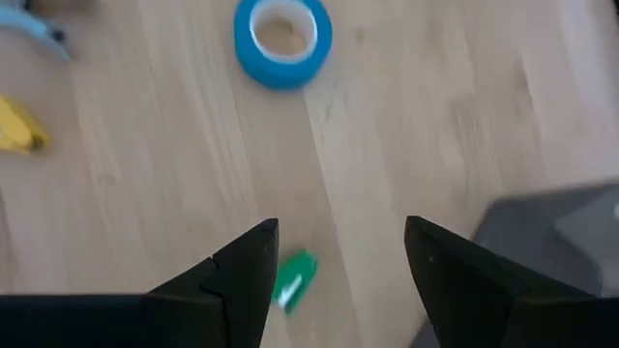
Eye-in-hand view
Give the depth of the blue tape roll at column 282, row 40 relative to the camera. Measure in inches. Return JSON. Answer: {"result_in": 8.5}
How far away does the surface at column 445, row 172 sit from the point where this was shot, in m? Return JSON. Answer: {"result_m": 0.235}
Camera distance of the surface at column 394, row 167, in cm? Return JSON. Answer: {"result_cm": 22.7}
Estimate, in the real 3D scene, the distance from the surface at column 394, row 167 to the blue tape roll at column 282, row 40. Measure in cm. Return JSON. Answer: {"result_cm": 11.9}
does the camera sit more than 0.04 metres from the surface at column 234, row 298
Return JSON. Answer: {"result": true}
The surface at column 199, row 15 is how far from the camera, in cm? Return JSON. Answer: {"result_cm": 20.7}
